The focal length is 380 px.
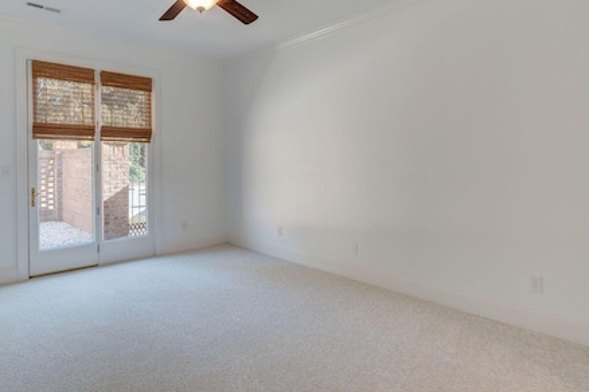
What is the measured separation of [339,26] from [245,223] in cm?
285

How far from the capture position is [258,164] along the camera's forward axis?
505cm

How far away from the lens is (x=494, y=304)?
10.6ft

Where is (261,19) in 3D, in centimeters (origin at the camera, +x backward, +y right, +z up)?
(-377, -35, 185)

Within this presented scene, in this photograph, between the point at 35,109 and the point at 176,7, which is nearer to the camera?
the point at 176,7

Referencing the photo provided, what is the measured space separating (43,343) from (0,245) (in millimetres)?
1694

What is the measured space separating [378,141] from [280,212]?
164cm

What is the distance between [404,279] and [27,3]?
437cm

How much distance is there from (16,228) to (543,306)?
4.74 meters

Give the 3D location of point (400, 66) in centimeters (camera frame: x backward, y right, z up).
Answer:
(-359, 97, 123)

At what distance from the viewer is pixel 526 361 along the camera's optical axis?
263 centimetres

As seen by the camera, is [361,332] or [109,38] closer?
[361,332]

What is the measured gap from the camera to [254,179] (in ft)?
16.8

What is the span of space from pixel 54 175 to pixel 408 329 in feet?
12.5

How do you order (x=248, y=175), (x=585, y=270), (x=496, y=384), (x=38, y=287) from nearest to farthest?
(x=496, y=384), (x=585, y=270), (x=38, y=287), (x=248, y=175)

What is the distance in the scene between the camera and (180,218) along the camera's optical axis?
5075mm

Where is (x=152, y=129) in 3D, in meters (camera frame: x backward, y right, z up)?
(-4.68, -1.87, 0.87)

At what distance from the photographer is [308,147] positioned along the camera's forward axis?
4.44m

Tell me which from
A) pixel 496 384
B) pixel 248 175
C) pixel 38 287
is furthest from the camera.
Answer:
pixel 248 175

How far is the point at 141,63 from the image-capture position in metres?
4.49

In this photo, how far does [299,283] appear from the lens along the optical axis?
13.0 ft

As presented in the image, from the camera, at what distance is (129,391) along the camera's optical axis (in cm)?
207

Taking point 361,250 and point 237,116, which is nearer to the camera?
point 361,250
